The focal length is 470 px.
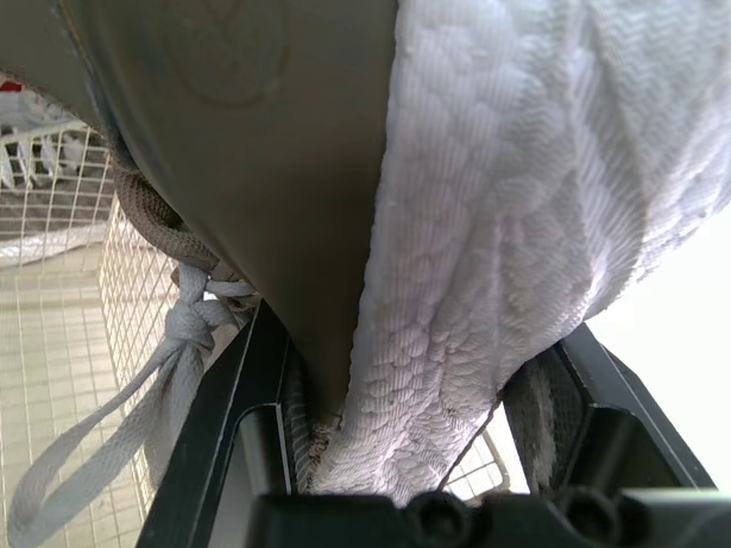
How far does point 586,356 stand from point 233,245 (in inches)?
2.13

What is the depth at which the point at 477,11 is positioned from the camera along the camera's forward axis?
5.5cm

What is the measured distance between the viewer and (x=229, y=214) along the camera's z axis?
63 millimetres

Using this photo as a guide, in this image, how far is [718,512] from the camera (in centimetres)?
5.4

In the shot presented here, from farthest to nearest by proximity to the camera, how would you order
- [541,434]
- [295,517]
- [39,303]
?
[39,303] > [541,434] > [295,517]

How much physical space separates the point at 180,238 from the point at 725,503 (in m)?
0.095

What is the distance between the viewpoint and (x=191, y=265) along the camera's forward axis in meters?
0.096

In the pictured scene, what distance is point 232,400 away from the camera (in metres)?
0.065

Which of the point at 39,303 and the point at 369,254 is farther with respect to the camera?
the point at 39,303

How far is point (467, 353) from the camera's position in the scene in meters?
0.071

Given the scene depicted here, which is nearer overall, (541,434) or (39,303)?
(541,434)

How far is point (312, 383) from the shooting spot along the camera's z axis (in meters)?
0.078

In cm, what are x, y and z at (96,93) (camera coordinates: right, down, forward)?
(-3.8, -2.5, 6.5)

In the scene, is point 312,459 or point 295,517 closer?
point 295,517

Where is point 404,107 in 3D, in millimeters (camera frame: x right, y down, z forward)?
(5, -20, 56)

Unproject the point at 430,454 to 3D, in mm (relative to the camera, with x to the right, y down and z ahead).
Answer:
(14, 39, 100)

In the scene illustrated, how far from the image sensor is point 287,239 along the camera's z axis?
2.45 inches

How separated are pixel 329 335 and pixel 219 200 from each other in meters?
0.025

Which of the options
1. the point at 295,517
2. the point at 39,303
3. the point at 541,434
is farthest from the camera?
the point at 39,303

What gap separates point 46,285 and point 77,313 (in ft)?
0.104

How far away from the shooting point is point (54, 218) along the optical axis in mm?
366

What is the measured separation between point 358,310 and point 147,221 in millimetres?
51

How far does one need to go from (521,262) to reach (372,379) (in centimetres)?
2.8
